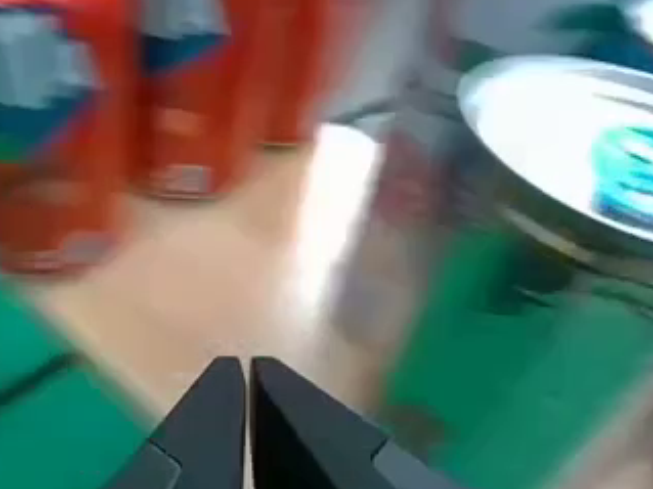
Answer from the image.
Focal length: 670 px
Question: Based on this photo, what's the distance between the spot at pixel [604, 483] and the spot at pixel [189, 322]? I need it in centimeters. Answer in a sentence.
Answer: I'd say 14.5 centimeters.

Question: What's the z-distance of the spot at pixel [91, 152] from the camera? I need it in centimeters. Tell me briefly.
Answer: 20.7 centimeters.

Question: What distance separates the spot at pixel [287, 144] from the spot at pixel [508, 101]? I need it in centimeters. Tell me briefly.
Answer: Around 22.2 centimeters, point to point.

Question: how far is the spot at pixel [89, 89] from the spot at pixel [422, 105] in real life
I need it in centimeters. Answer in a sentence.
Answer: The distance is about 9.6 centimeters.

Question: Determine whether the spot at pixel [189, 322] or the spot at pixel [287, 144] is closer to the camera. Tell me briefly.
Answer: The spot at pixel [189, 322].

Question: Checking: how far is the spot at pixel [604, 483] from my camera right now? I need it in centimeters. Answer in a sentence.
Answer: It's about 22.5 centimeters away.

